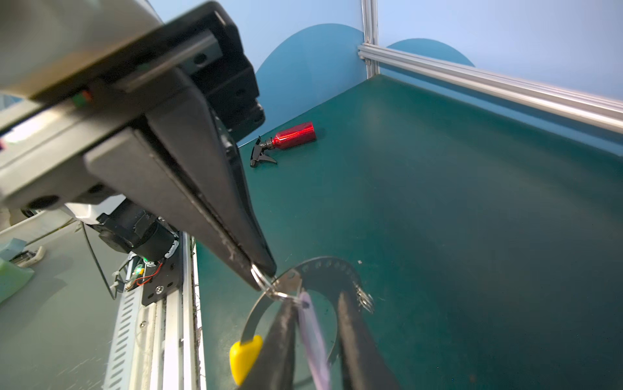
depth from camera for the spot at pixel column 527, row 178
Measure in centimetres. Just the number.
37

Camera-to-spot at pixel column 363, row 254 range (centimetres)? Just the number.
35

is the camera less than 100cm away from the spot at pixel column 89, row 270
yep

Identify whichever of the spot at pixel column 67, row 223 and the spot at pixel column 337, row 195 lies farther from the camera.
spot at pixel column 67, row 223

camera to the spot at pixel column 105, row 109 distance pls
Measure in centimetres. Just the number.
7

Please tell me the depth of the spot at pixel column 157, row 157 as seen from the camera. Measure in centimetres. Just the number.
8

